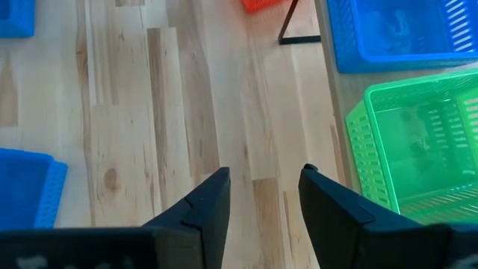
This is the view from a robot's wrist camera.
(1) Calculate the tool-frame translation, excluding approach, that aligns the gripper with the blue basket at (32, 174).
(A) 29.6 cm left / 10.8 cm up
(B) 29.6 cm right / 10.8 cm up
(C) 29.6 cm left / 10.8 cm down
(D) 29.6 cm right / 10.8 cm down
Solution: (C) 29.6 cm left / 10.8 cm down
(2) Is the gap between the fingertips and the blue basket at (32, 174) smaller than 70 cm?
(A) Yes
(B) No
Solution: (A) Yes
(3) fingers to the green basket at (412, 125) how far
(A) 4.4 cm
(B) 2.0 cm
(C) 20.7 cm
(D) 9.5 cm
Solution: (C) 20.7 cm
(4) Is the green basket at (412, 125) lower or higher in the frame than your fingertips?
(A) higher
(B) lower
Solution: (A) higher
